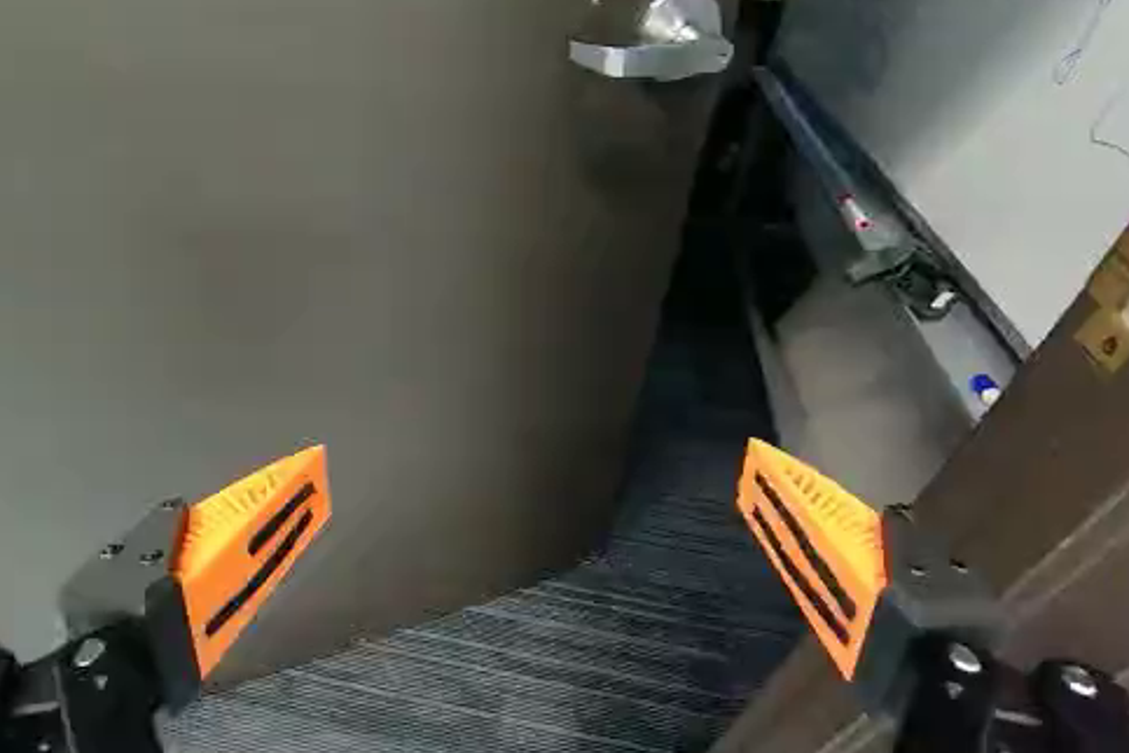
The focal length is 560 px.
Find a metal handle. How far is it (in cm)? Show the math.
Location: (683, 43)
Endpoints: (570, 53), (722, 25)
Size in pixels = √((722 − 570)² + (53 − 25)²) = 155 px
Physical size ≈ 13.8 cm
Distance from the camera = focal length × physical size ÷ size in pixels = 560 × 13.8 ÷ 155 = 49.9 cm
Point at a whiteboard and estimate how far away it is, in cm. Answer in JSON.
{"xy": [1017, 8], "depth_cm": 70.2}
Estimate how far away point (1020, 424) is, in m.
0.221
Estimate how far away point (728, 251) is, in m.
2.189
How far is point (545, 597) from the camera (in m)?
1.103
